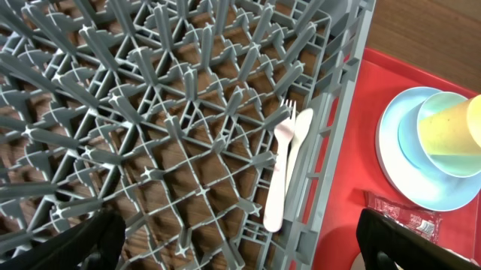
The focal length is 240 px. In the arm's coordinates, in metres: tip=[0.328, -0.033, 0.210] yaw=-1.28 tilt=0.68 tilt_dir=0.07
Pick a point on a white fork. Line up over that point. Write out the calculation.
White fork: at (279, 180)
Spot straight below the gripper: (209, 197)
Offset right in the picture ≈ 0.079 m
Offset up in the picture ≈ 0.021 m
Picture right, in the arm's axes = (cos(yaw), sin(yaw)) = (cos(-1.28), sin(-1.28)) = (0.287, -0.958)
Picture up, in the arm's axes = (-sin(yaw), cos(yaw)) = (0.958, 0.287)
Move = offset right × picture right + offset up × picture up = 0.079 × (0.287, -0.958) + 0.021 × (0.958, 0.287) = (0.043, -0.070) m
New position = tip + move = (0.328, -0.033) + (0.043, -0.070) = (0.371, -0.103) m
Length of the move = √(0.043² + (-0.070)²) = 0.082 m
Already lined up (within 0.02 m)? 0.082 ≥ 0.02, so no
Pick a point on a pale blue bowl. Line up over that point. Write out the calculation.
Pale blue bowl: at (421, 151)
Spot straight below the gripper: (209, 197)
Offset right in the picture ≈ 0.279 m
Offset up in the picture ≈ 0.063 m
Picture right, in the arm's axes = (cos(yaw), sin(yaw)) = (cos(-1.28), sin(-1.28)) = (0.287, -0.958)
Picture up, in the arm's axes = (-sin(yaw), cos(yaw)) = (0.958, 0.287)
Move = offset right × picture right + offset up × picture up = 0.279 × (0.287, -0.958) + 0.063 × (0.958, 0.287) = (0.140, -0.249) m
New position = tip + move = (0.328, -0.033) + (0.140, -0.249) = (0.468, -0.282) m
Length of the move = √(0.140² + (-0.249)²) = 0.286 m
Already lined up (within 0.02 m)? 0.286 ≥ 0.02, so no
